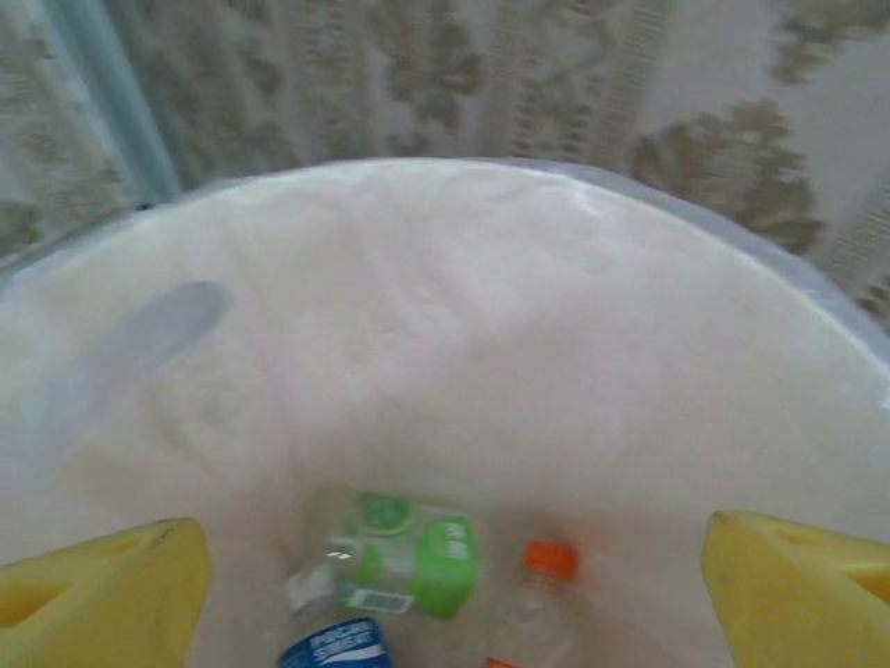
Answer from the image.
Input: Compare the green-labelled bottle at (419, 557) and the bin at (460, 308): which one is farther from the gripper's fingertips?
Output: The green-labelled bottle.
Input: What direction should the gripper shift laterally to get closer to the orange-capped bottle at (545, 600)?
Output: Right.
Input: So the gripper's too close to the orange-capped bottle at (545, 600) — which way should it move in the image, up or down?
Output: Up.
